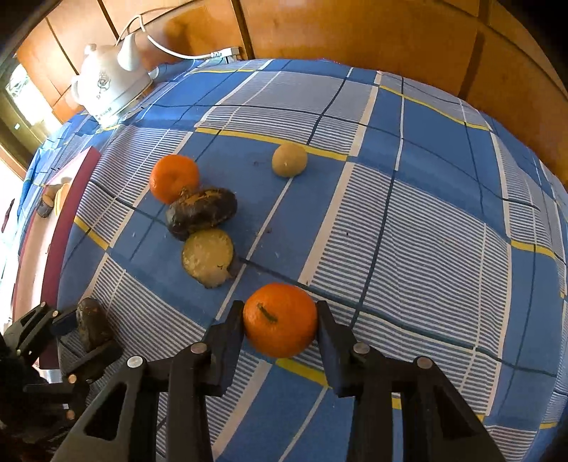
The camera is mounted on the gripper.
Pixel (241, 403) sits 11 centimetres from the camera.
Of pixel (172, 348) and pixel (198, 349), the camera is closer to pixel (198, 349).
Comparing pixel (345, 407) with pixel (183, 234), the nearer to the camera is pixel (345, 407).
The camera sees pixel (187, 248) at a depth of 12 centimetres.
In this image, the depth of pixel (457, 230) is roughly 13 centimetres.
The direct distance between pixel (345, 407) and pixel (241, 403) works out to 6 centimetres.
